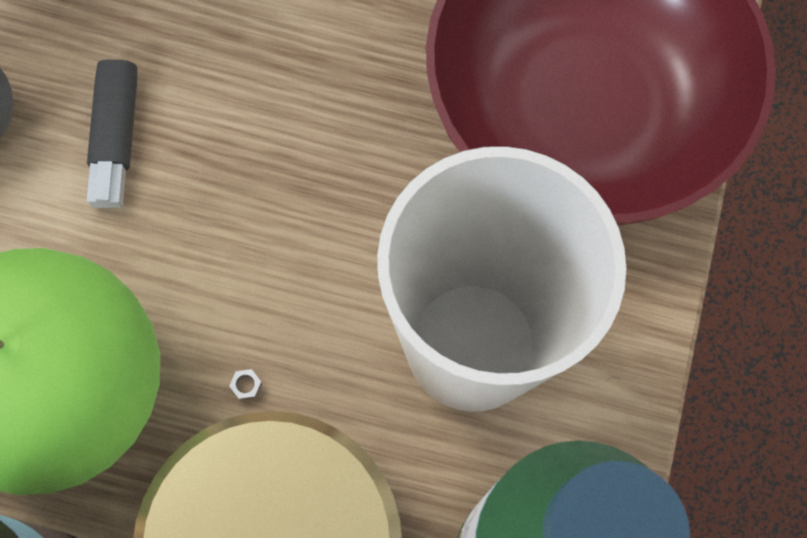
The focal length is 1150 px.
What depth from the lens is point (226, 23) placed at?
1.481 ft

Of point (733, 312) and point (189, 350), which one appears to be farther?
point (733, 312)

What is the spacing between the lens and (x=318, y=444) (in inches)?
14.56

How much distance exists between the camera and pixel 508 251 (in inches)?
15.15

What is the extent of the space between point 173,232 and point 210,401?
65 mm

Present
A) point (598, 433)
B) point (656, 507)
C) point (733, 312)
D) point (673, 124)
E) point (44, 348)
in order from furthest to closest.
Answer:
point (733, 312) → point (673, 124) → point (598, 433) → point (44, 348) → point (656, 507)

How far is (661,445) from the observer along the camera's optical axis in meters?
0.407

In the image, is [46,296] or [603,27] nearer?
[46,296]

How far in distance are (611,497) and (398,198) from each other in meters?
0.111

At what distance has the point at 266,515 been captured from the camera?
1.191ft

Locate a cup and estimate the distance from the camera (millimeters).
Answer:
(498,274), 404 millimeters

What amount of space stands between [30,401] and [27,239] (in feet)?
0.342

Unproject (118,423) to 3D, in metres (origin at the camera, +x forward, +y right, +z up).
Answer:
(0.354, -0.088, -0.047)

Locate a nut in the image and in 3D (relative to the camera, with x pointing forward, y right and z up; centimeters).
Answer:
[241, 376], at (40.7, -5.7, -3.8)

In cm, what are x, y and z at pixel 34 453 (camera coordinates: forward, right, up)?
(34.2, -11.0, -5.5)

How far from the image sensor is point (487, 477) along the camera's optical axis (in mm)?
403

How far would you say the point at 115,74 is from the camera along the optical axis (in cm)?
43.1

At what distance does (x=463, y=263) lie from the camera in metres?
0.397

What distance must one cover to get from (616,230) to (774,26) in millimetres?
1021
